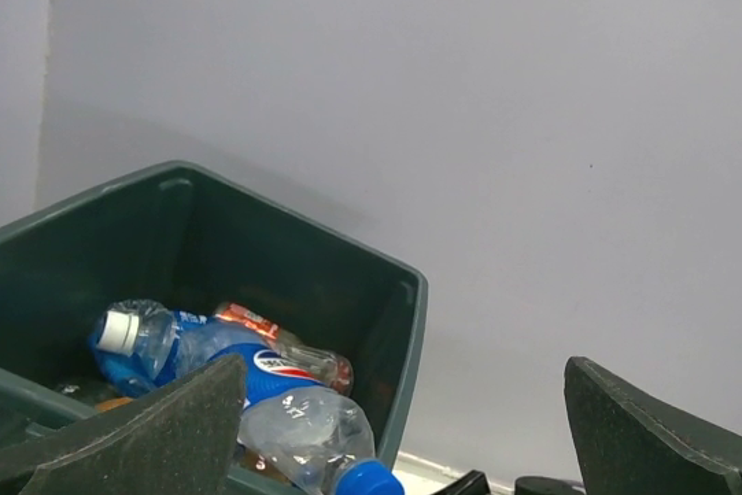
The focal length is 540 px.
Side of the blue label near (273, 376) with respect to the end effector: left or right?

Left

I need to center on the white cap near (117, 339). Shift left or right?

Left

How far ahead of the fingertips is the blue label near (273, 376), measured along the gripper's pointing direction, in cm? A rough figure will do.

10 centimetres

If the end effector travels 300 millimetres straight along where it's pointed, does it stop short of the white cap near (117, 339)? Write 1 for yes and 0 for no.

0

